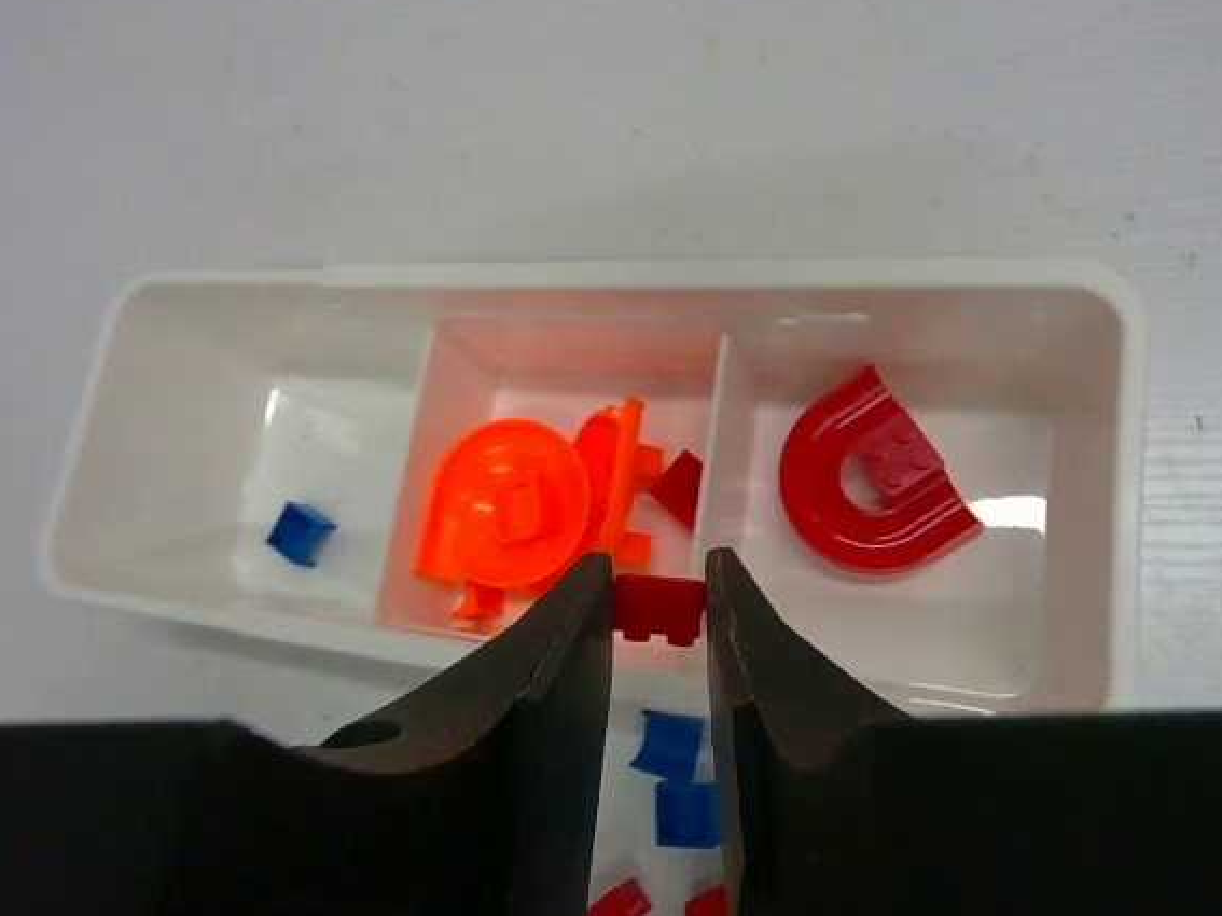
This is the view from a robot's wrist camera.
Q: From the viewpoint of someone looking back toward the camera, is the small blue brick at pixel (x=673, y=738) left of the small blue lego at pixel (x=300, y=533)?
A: yes
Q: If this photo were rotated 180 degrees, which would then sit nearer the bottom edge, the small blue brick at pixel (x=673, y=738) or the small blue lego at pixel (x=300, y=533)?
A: the small blue lego
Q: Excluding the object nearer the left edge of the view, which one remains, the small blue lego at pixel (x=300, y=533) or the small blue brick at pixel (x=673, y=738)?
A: the small blue brick
